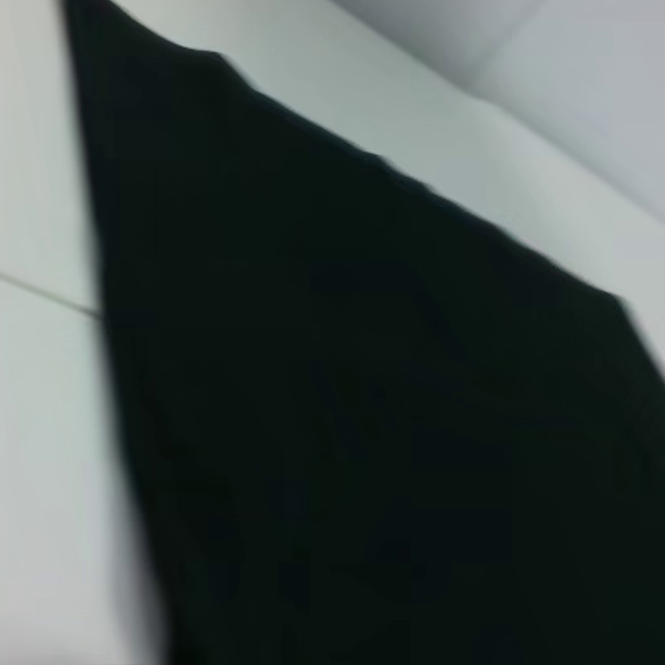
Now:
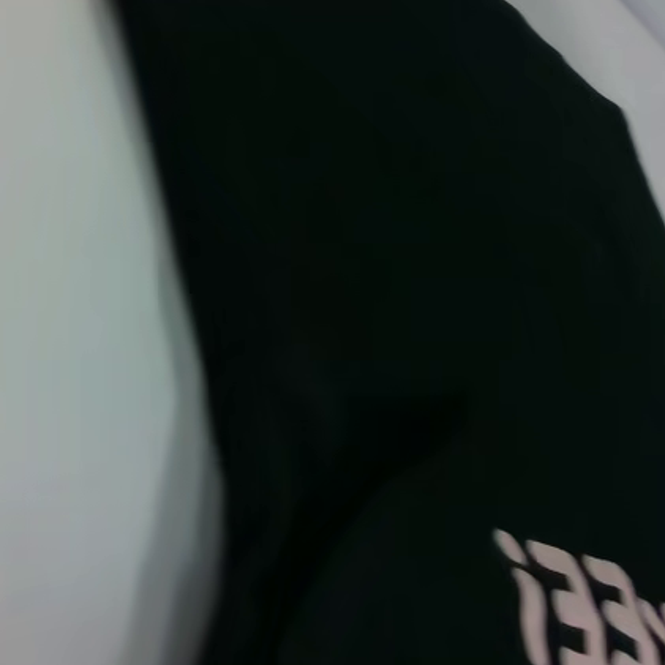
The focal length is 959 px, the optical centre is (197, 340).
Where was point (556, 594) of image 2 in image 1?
out of view
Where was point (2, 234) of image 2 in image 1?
[5, 621]
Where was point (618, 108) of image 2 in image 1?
[617, 297]
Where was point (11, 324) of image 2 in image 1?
out of view
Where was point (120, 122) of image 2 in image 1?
[116, 461]
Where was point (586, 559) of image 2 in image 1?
out of view
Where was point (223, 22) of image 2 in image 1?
[210, 326]
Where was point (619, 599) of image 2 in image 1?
out of view
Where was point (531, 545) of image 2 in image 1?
out of view
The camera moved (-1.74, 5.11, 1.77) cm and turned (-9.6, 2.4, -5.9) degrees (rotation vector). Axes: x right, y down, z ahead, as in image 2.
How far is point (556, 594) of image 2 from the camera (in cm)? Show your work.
Match in image 1: out of view, so can't triangulate
Estimated depth ≈ 33.7 cm
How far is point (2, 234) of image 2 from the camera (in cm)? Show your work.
Match in image 1: (5, 621)
Lens distortion: small
Without the rotation = (5, 621) rotated by (9.6, -2.4, 5.9) degrees = (-49, 433)
Parallax in y = 433 - 234 = 199 px
Pixels from centre = 433 - 340 = 93 px
Depth = (focal length · move down - pixels from centre · move ahead) / parallax = (959 · 5.11 - 93 · 1.77) / 199 = (4900.49 - 164.61) / 199 = 4735.88 / 199 = 23.8 cm
